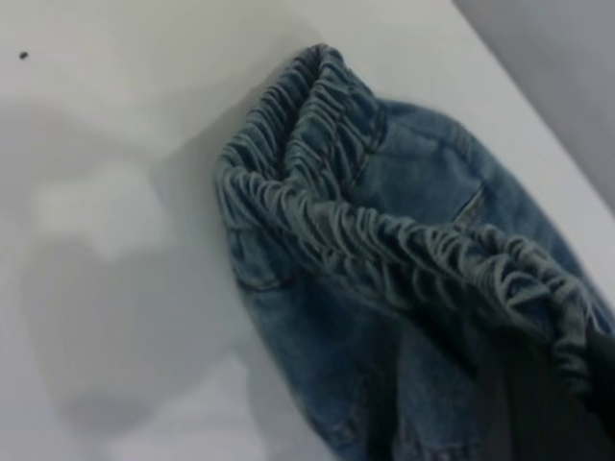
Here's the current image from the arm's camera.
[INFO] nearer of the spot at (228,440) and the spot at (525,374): spot at (525,374)
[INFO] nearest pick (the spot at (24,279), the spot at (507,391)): spot at (507,391)
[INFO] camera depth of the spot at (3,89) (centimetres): 19.5
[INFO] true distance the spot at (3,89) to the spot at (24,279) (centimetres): 6.3
